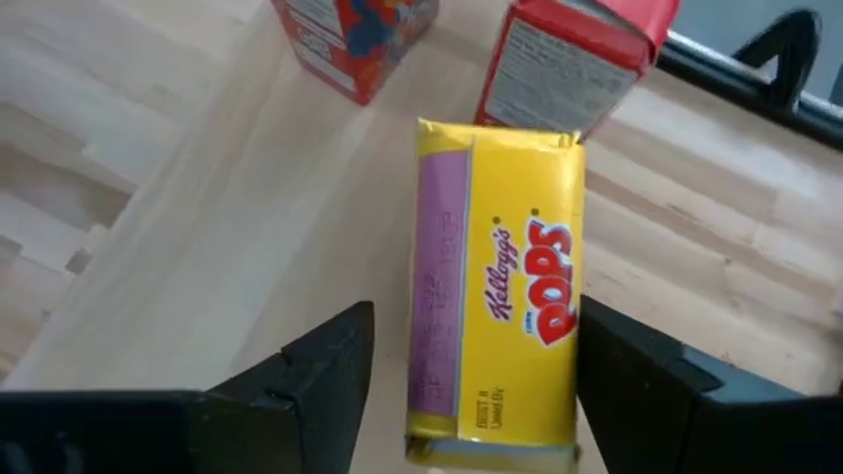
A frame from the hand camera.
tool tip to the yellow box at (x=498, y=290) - 2.4 centimeters.
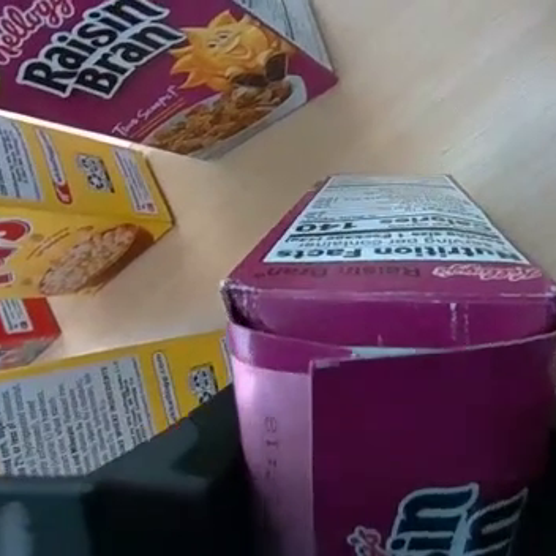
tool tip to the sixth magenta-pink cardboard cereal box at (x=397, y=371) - 5.8 centimeters.
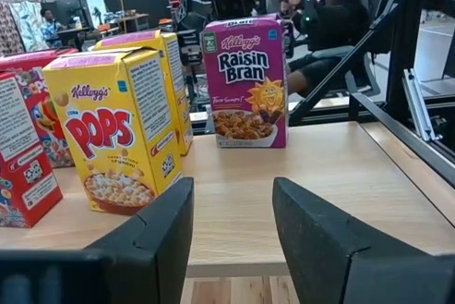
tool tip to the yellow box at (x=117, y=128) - 12.5 centimeters.
